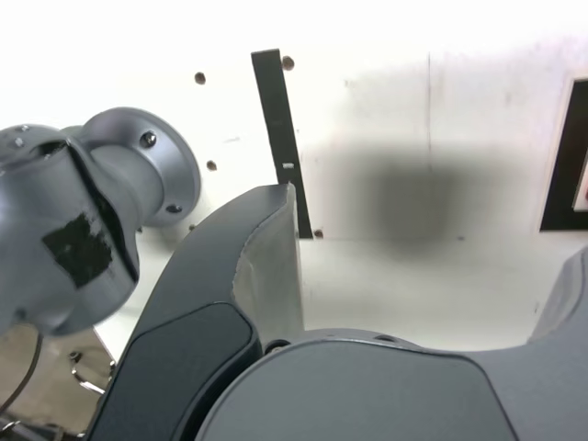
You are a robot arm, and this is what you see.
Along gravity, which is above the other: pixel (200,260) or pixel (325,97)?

pixel (200,260)

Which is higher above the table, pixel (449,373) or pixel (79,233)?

pixel (449,373)

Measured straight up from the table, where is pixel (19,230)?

13.2 centimeters

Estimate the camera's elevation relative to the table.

24.7 centimeters

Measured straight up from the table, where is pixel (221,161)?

0.0 centimeters

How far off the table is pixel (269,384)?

21.5 centimeters

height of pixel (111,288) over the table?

11.0 centimeters

